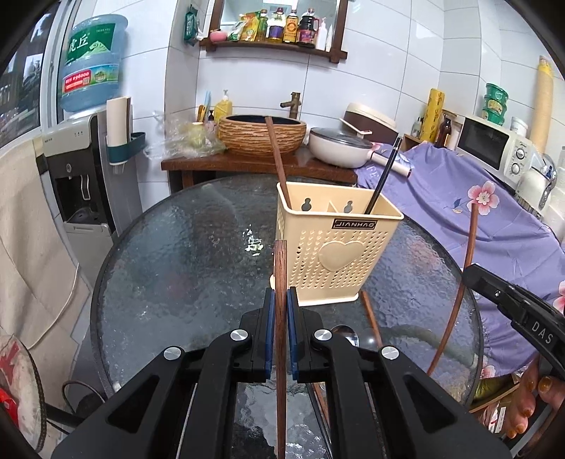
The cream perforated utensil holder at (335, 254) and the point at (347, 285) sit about 0.075 m from each other.
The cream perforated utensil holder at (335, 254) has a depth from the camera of 0.243 m.
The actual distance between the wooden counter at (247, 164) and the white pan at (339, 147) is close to 0.361 m.
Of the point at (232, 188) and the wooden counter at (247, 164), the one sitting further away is the wooden counter at (247, 164).
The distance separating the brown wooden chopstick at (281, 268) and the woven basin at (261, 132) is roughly 0.736 m.
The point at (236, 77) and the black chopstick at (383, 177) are 1.088 m apart.
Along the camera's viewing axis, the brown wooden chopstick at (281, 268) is 0.126 m out.
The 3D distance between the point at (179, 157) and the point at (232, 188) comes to 0.380 m.
